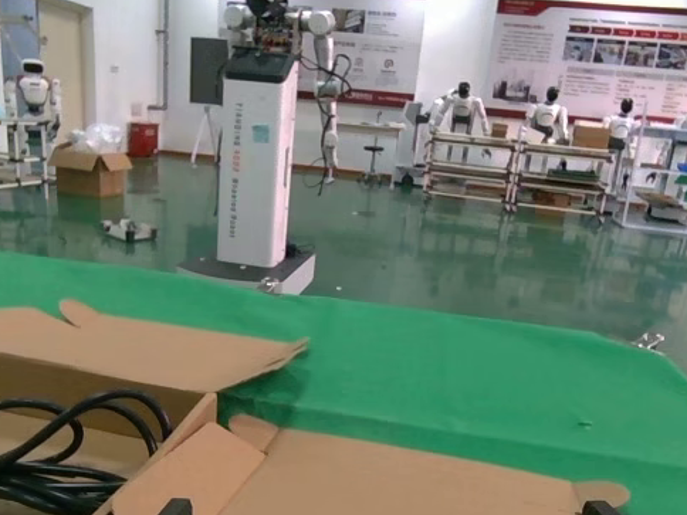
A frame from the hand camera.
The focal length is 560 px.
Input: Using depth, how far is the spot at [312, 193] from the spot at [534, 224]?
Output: roughly 237.2 cm
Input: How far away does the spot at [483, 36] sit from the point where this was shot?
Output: Close to 652.2 cm.
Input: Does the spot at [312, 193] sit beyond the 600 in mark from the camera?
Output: No
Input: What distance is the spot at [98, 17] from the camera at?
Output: 654.0 cm or so.
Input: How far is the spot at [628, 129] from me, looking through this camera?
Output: 596.0 cm or so.
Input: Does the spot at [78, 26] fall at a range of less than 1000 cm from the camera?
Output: Yes
